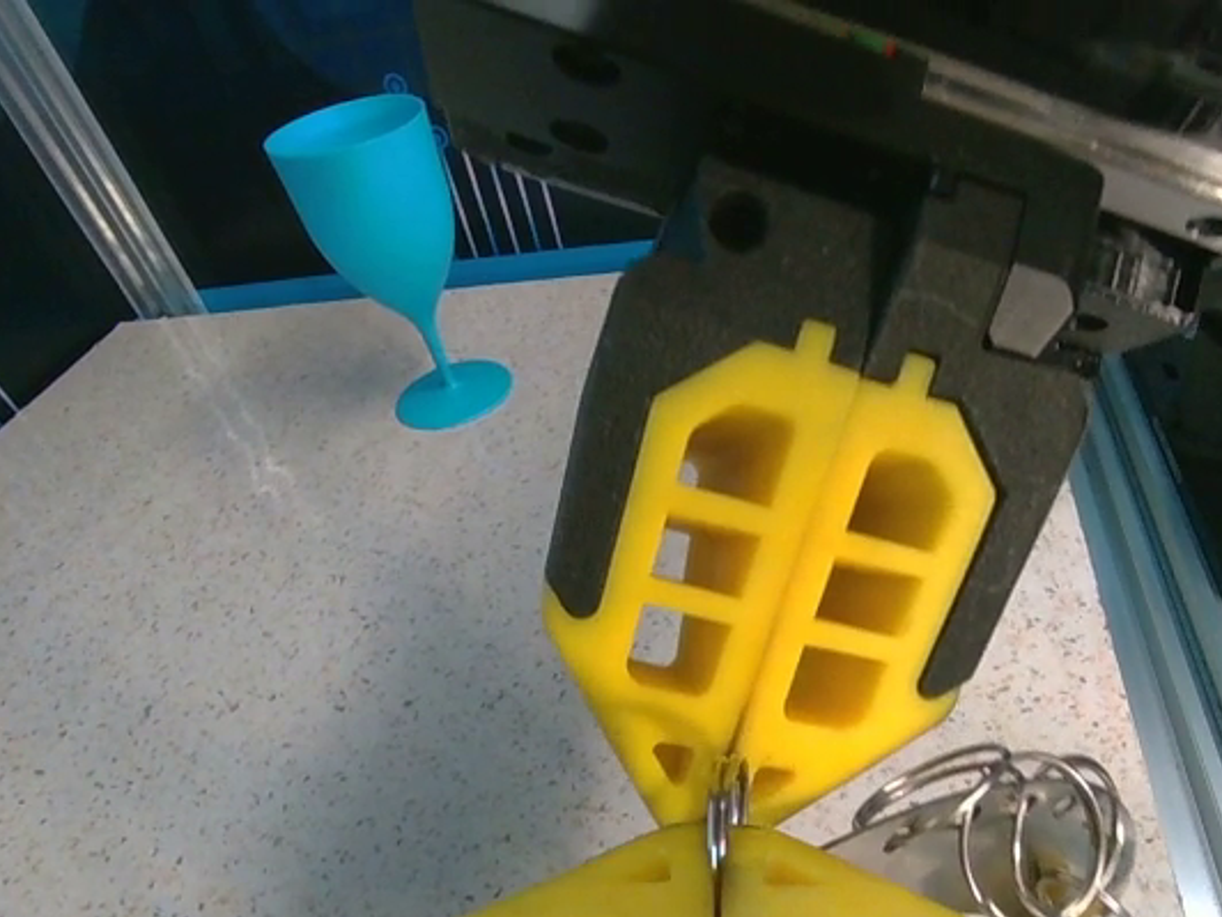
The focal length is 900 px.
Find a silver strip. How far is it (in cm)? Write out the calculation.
Pixel: (14, 56)
Edges: (51, 180), (111, 145)
Size in pixels = √((111 - 51)² + (180 - 145)²) = 69 px
Actual size ≈ 5.2 cm
Distance = focal length · actual size / size in pixels = 900 · 5.2 / 69 = 67.8 cm
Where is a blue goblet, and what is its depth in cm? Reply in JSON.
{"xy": [357, 162], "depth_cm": 42.2}
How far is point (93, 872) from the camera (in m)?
0.34
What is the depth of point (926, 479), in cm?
9.8
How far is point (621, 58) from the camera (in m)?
0.08
